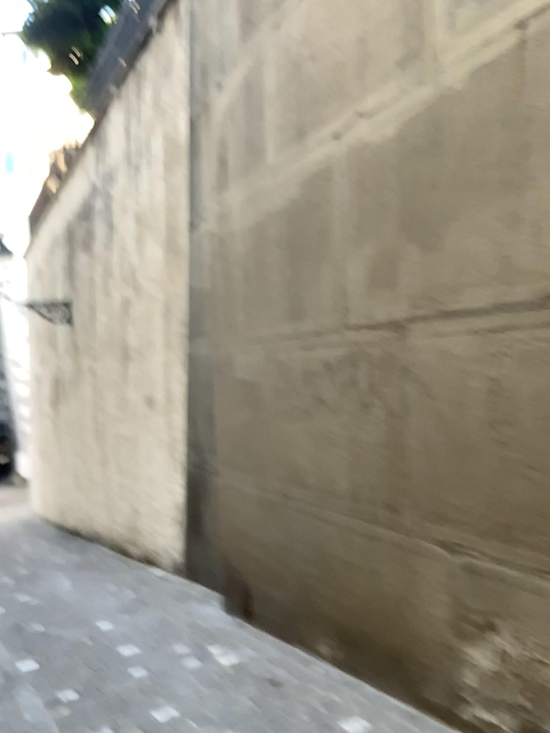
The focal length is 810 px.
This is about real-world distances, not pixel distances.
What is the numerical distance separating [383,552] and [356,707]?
72 centimetres

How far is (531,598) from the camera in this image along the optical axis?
2.90 m

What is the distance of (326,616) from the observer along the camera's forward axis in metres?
4.52

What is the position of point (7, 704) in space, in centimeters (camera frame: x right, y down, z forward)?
(-147, 186, 434)

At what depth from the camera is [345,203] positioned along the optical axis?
13.3ft

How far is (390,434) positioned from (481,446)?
2.31ft

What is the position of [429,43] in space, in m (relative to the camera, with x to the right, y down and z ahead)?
(0.61, -1.28, 3.32)

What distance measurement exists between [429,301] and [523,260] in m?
0.62

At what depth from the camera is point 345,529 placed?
4.26 m

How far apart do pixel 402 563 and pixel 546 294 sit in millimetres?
1538

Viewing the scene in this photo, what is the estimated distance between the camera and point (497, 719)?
3.10 metres

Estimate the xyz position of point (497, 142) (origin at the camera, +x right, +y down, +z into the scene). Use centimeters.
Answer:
(78, -79, 294)

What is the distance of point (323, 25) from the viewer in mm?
4234

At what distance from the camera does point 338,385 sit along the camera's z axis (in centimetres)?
426

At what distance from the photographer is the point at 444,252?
3293 mm

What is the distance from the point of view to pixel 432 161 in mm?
3327
